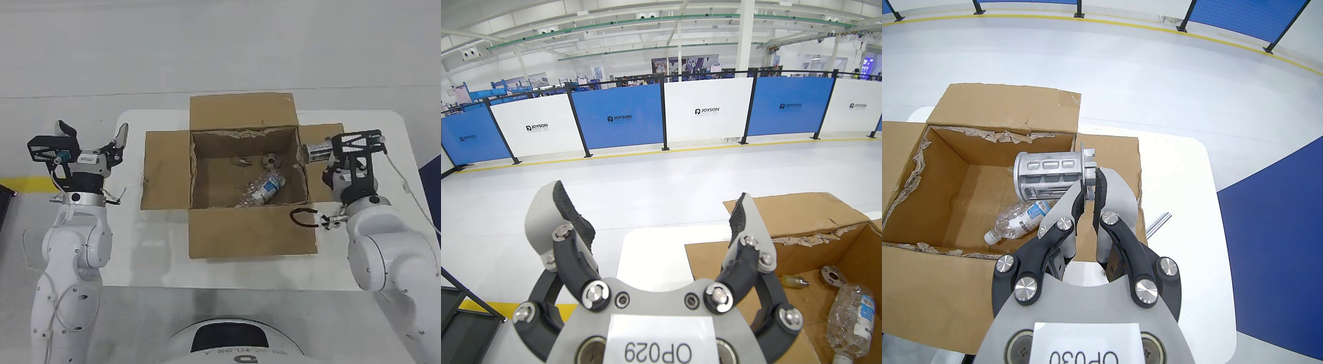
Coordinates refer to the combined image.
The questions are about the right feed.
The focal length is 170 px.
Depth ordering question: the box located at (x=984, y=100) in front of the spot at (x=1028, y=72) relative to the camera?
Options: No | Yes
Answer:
Yes
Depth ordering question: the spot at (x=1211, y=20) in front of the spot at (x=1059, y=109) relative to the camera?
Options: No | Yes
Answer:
No
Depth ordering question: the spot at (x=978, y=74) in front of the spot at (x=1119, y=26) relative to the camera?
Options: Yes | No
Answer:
Yes
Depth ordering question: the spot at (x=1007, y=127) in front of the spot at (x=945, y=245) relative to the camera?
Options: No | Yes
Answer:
Yes
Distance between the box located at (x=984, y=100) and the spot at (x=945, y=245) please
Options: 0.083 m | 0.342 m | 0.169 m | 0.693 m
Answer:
0.342 m
